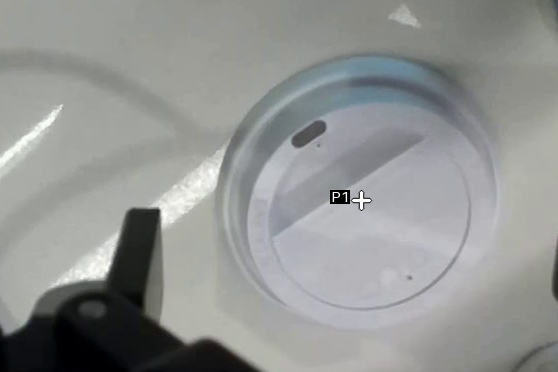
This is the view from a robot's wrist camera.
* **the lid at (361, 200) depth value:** 24.1cm
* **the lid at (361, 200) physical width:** 9.3cm
